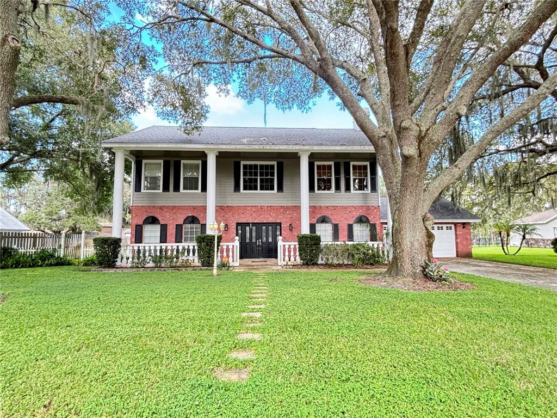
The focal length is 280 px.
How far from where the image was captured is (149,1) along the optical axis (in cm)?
870

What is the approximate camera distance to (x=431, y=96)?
6.45 m

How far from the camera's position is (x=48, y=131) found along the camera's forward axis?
12438mm

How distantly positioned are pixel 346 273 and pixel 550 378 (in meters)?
6.06

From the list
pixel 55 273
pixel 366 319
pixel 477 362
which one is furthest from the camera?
pixel 55 273

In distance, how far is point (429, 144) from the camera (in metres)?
6.27

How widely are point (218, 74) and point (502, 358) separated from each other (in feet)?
37.3

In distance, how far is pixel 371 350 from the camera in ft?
8.68

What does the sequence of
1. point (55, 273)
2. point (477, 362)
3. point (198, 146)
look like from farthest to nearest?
point (198, 146) → point (55, 273) → point (477, 362)

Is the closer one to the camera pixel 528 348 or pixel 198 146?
pixel 528 348

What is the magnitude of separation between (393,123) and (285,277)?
15.9 ft

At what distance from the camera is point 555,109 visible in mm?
11180

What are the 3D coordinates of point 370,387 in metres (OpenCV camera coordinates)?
(0.68, 1.31, 2.02)

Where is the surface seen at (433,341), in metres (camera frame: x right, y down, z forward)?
(1.62, 1.39, 2.89)

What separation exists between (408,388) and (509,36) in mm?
7649

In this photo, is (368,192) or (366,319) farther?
(368,192)

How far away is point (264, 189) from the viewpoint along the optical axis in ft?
41.5

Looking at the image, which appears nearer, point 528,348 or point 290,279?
point 528,348

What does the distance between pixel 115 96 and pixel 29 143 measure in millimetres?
4593

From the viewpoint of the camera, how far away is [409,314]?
386 cm

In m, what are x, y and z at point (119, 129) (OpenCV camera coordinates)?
(-8.94, -4.45, 15.49)

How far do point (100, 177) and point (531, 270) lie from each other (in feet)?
61.8

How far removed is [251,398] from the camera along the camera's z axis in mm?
1905
